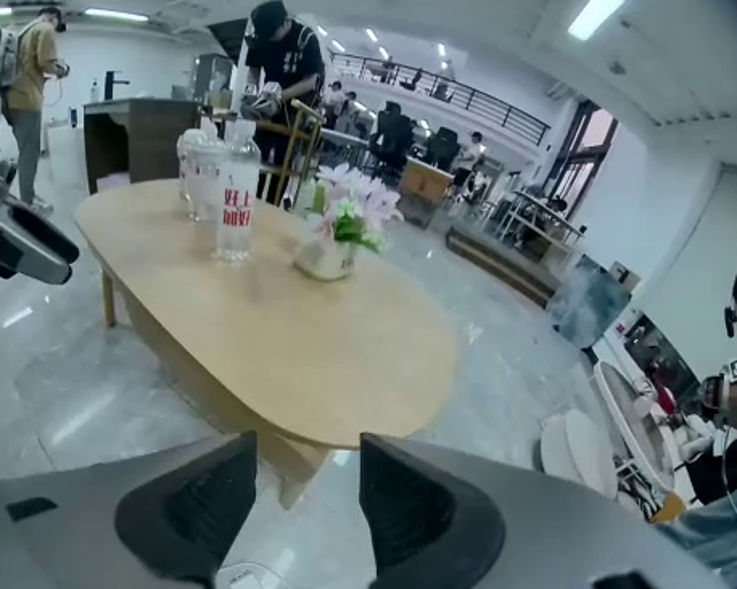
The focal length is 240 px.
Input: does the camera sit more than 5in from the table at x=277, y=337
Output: Yes.
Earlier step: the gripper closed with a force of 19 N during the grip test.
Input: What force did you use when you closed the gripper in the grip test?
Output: I closed the gripper with a force of 19 N.
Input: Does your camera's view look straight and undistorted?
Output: No, the wide-angle lens bends the scene, so straight lines look curved and tilted.
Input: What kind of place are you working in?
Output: I'm in a large, bright indoor workspace with a shiny tiled floor and an upper level with a railing.
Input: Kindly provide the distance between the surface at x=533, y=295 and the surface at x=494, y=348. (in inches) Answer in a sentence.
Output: Measured in 3D, the distance from the surface at x=533, y=295 to the surface at x=494, y=348 is 70.6in.
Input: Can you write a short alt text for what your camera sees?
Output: A robot gripper faces a rounded wooden table holding clear plastic containers and a pot of pale pink flowers, with people in the background.
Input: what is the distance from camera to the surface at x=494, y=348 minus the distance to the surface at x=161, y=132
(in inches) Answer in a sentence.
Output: From the viewpoint, the surface at x=494, y=348 is farther than the surface at x=161, y=132 by approximately 23.9in.
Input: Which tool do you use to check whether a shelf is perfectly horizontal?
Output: A spirit level
